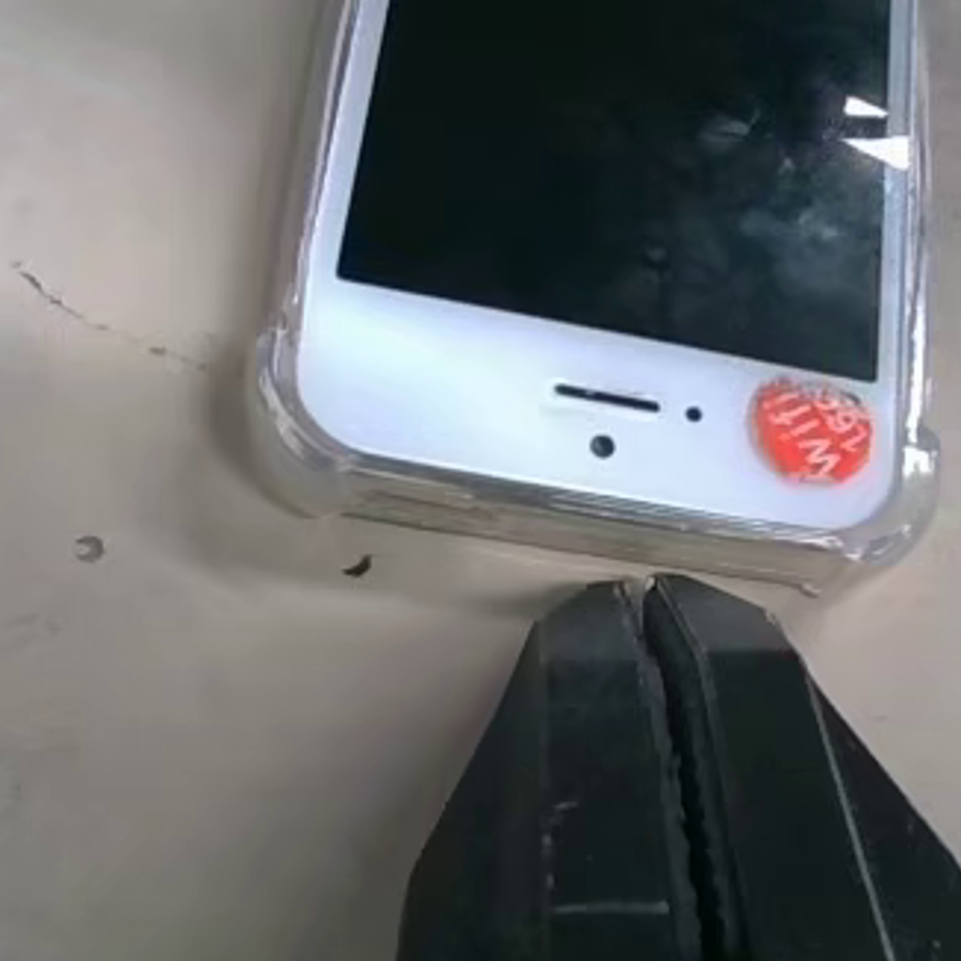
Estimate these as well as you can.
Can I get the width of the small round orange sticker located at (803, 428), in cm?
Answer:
My estimate is 1.2 centimeters.
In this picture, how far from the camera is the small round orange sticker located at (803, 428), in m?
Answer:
Around 0.104 meters.
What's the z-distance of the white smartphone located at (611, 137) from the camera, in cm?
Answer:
About 10.7 centimeters from the camera.
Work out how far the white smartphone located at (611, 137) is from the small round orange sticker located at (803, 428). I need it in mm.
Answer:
Estimated: 32 millimeters.
